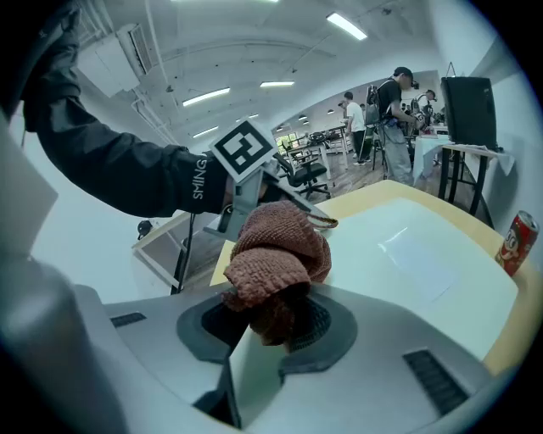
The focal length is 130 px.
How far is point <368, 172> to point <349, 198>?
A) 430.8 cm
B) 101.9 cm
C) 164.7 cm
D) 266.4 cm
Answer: D
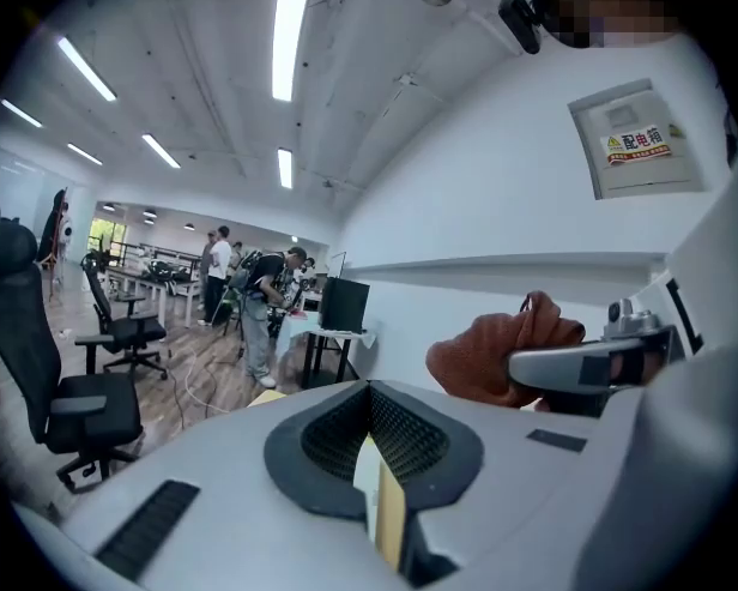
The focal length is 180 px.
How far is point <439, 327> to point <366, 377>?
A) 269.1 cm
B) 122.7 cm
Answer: B
